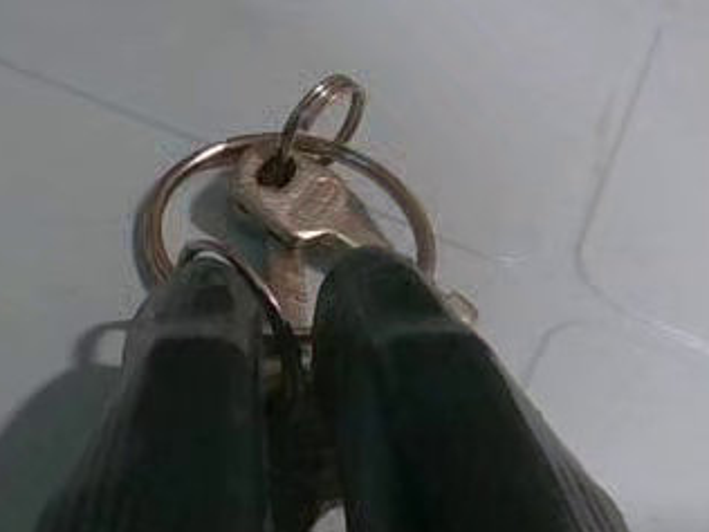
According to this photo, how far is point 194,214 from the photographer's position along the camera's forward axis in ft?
0.427

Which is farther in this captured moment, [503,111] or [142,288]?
[503,111]

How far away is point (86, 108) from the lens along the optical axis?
0.131 meters

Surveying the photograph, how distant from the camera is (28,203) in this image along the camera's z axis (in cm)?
11.6

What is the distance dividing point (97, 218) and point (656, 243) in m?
0.087

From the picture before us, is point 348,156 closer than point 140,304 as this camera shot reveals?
No

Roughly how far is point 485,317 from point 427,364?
5.3 cm

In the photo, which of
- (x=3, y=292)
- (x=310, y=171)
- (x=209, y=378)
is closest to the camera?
(x=209, y=378)

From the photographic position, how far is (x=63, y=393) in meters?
0.097

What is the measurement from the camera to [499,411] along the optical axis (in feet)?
0.237

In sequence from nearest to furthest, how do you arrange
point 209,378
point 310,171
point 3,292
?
point 209,378 → point 3,292 → point 310,171

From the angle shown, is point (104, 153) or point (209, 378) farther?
point (104, 153)

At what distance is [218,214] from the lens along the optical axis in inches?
5.27

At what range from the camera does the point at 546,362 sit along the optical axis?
0.125m

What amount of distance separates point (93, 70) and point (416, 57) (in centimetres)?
6.0

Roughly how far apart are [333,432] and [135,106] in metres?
0.067

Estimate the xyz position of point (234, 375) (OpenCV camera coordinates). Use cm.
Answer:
(-1.0, 0.9, 7.5)

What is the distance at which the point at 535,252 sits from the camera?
0.139 m

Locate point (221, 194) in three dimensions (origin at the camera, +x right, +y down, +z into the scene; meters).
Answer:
(-0.020, -0.011, 0.135)

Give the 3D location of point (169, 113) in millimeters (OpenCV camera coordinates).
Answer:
(-29, -23, 136)

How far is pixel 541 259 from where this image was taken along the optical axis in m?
0.139

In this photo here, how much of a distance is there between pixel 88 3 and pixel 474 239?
78 mm
